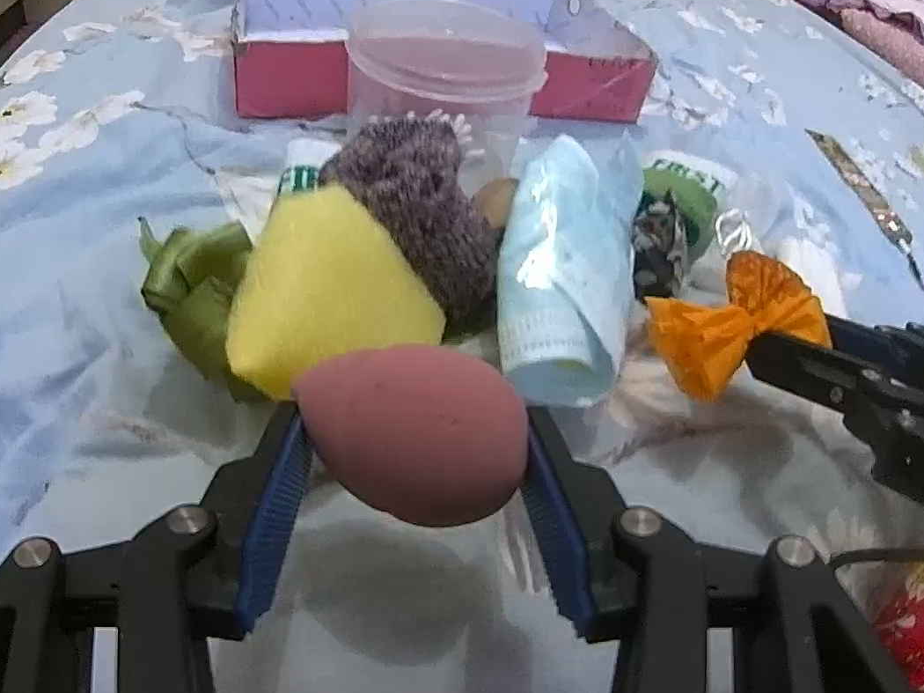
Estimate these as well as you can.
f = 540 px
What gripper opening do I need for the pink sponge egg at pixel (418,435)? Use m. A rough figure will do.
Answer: 0.04 m
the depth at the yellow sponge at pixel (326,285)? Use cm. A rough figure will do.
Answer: 14 cm
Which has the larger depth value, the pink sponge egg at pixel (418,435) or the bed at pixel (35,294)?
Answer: the bed
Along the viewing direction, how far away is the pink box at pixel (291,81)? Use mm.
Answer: 278 mm
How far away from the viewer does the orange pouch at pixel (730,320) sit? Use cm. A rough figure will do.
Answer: 16 cm
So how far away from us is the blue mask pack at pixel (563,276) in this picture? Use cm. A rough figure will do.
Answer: 18 cm
